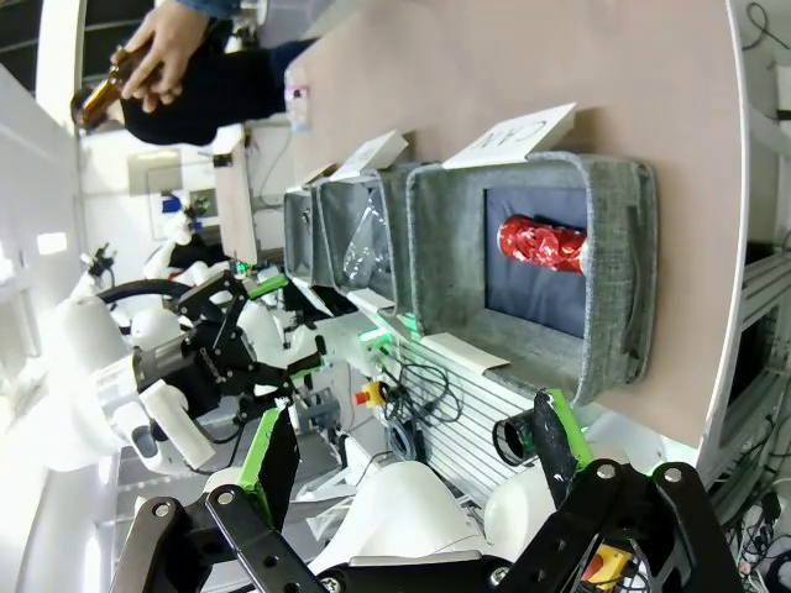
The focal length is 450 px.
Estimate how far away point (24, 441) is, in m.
2.087
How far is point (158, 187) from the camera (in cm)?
499.1
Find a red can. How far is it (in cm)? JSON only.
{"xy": [528, 241], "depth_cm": 45.7}
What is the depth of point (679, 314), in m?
0.361
